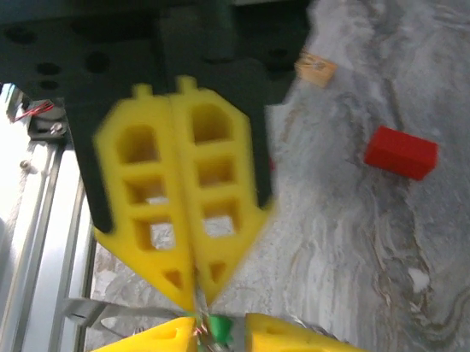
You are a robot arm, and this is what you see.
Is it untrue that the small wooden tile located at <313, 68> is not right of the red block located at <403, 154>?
no
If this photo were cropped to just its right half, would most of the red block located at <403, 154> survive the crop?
yes
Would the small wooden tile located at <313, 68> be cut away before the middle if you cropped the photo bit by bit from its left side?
no
